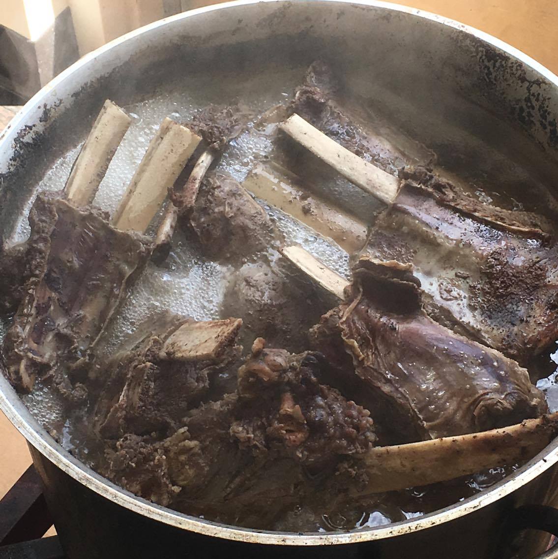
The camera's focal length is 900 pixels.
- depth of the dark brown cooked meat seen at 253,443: 22.0 inches
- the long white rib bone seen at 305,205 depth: 27.9 inches
